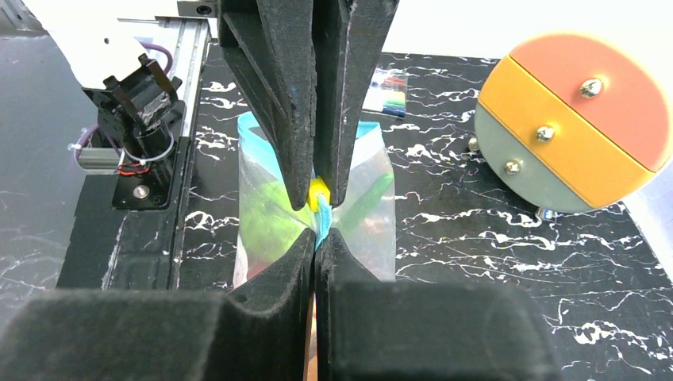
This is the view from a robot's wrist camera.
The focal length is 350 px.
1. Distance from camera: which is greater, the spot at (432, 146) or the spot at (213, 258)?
spot at (432, 146)
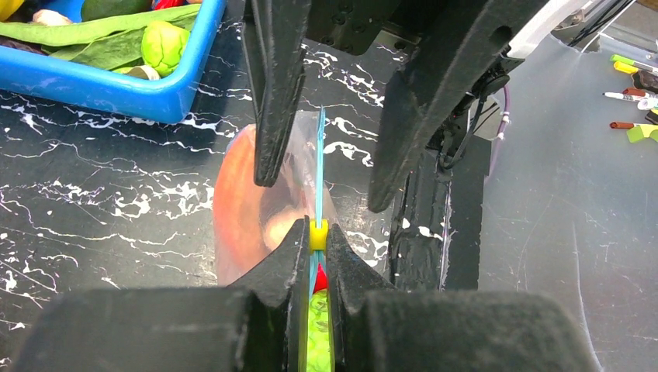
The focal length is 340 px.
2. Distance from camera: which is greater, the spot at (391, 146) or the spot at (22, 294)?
spot at (22, 294)
